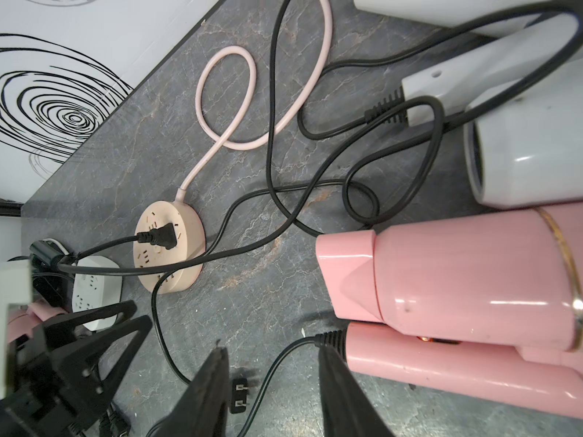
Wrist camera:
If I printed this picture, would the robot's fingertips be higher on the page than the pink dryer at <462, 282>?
no
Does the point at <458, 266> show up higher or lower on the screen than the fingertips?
higher
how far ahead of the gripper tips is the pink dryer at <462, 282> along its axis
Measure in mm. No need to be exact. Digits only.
35
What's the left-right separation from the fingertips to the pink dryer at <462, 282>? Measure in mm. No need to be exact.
right by 94
